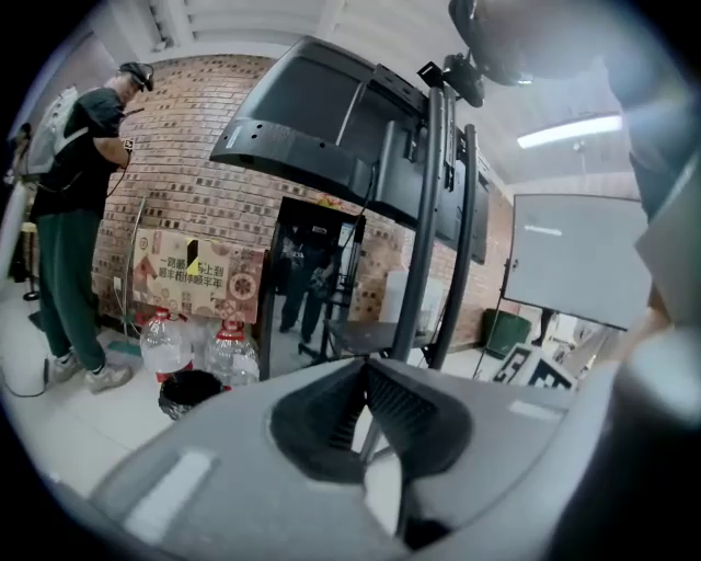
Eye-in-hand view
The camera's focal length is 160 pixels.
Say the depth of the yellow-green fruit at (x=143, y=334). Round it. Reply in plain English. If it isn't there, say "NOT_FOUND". NOT_FOUND
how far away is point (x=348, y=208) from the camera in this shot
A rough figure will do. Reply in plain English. Close to 997 millimeters.
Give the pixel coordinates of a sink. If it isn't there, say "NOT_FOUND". NOT_FOUND
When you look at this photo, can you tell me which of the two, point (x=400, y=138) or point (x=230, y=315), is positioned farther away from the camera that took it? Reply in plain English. The more distant is point (x=230, y=315).
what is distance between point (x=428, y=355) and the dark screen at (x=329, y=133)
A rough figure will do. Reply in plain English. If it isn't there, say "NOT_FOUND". Roughly 733 millimeters.
